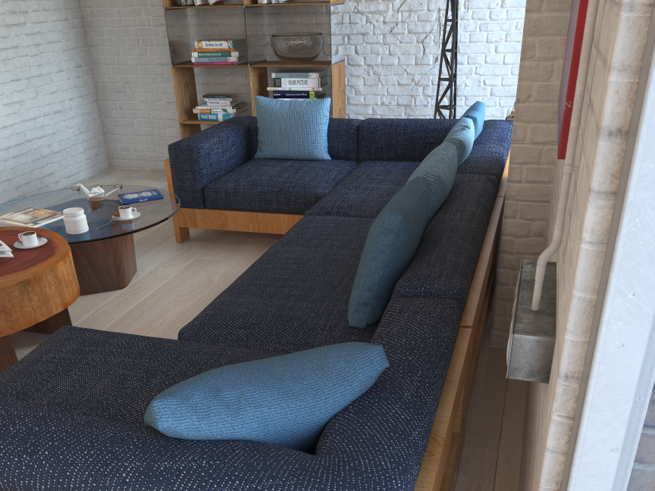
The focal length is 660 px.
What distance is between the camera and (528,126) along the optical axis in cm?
263

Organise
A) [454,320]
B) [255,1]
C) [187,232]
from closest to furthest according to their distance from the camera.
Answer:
[454,320] → [187,232] → [255,1]

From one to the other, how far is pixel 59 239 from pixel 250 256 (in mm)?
1267

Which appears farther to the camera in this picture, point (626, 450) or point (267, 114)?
point (267, 114)

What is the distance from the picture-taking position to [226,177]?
4296 mm

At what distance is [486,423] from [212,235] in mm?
2657

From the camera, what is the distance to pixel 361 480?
1.17 m

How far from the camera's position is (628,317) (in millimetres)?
889

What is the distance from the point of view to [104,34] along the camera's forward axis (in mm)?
6078

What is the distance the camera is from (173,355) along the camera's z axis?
82.5 inches

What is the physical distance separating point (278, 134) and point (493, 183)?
6.27 ft

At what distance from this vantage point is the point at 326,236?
123 inches

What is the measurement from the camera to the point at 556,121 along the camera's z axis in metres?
2.60

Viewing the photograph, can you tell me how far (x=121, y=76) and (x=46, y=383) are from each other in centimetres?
469

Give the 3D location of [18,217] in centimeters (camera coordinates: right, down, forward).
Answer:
(-165, -15, 360)

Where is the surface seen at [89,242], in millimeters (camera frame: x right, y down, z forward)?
(-1153, -13, 3248)

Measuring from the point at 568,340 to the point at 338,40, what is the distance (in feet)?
15.1

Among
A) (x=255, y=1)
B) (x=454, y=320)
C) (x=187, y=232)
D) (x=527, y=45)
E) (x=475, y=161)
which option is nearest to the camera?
(x=454, y=320)

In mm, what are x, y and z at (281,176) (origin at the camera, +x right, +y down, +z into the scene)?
(-286, -421, 4271)

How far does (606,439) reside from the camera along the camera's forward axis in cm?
95

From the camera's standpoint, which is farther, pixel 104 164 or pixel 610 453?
pixel 104 164

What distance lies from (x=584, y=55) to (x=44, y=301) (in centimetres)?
235

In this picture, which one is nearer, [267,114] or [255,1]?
[267,114]
